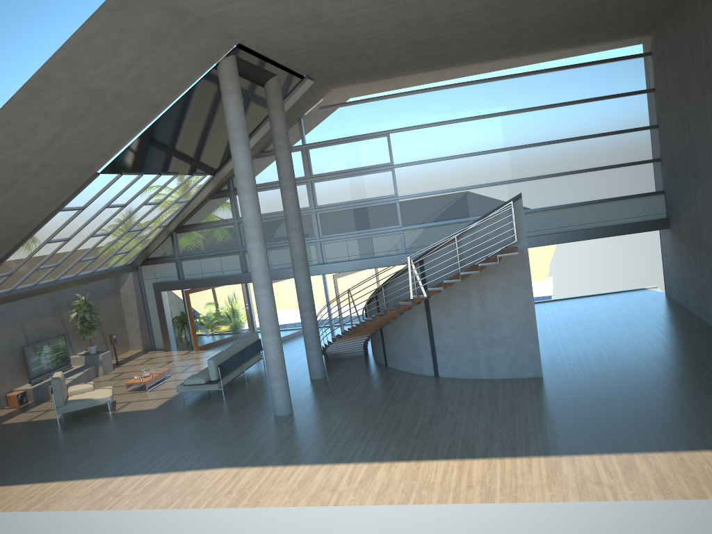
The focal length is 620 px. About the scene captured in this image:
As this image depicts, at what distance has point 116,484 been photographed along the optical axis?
32.6ft

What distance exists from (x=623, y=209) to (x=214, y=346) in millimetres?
12935

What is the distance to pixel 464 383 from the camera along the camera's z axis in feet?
40.8

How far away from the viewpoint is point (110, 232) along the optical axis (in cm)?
1587

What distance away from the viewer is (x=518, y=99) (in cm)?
1688

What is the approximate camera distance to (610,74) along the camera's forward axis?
16.6m

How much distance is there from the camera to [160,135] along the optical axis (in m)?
12.6

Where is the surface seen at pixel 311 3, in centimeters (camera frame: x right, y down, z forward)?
(-70, -417, 975)

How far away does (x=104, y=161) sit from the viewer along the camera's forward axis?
39.7 ft

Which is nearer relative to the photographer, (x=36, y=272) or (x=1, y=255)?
(x=1, y=255)

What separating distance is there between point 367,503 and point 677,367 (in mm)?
6925

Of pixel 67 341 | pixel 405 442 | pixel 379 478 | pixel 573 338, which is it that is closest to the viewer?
pixel 379 478

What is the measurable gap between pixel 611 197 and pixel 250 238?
34.4 feet

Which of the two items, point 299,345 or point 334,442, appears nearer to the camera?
point 334,442

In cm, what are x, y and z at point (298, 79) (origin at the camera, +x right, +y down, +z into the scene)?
(-137, -448, 1476)

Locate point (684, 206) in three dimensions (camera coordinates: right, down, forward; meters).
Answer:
(8.00, -1.48, 15.02)

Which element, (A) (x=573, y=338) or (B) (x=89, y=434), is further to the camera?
(A) (x=573, y=338)

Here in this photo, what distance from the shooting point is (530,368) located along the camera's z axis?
12.2m

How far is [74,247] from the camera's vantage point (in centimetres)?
1520

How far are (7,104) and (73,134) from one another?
186cm

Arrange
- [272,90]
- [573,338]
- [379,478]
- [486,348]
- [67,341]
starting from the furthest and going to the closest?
[67,341]
[573,338]
[272,90]
[486,348]
[379,478]

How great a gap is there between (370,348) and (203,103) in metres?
7.63

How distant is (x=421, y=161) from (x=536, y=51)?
410 centimetres
